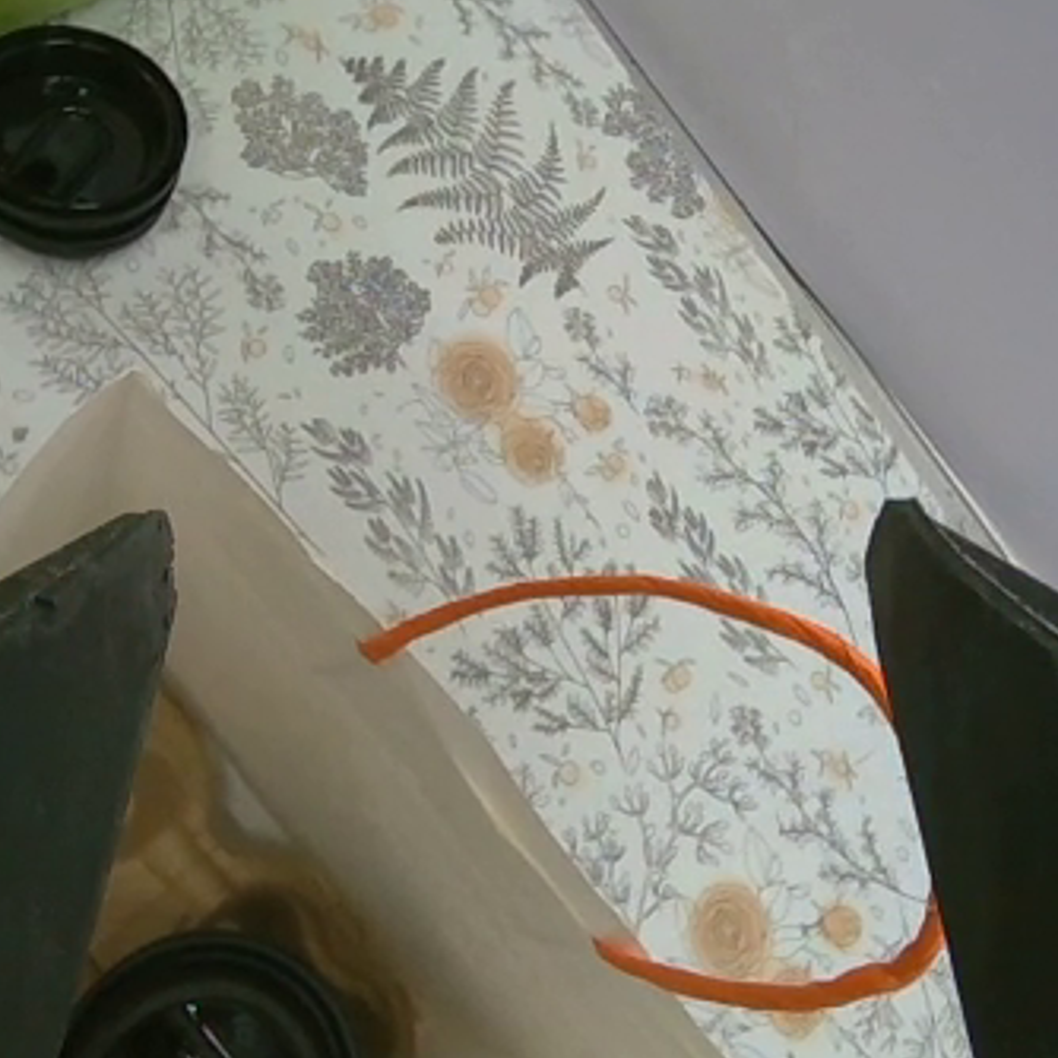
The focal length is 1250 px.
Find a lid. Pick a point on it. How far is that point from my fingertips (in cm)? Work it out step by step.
Where the fingertips would meet: pixel (521, 541), depth ≈ 14.9 cm
Lid: pixel (64, 115), depth ≈ 50.4 cm
Forward = object depth - fingertip depth = 50.4 - 14.9 = 35.5 cm
Right of the fingertips ≈ -18.9 cm
Down from the fingertips ≈ -12.7 cm
Total distance = sqrt(forward^2 + right^2 + down^2) = sqrt(35.5^2 + (-18.9)^2 + (-12.7)^2) = 42.2 cm
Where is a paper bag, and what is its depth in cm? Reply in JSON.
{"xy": [600, 1050], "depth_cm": 29.8}
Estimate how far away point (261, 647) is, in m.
0.31
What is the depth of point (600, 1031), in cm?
28.8
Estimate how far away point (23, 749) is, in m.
0.11
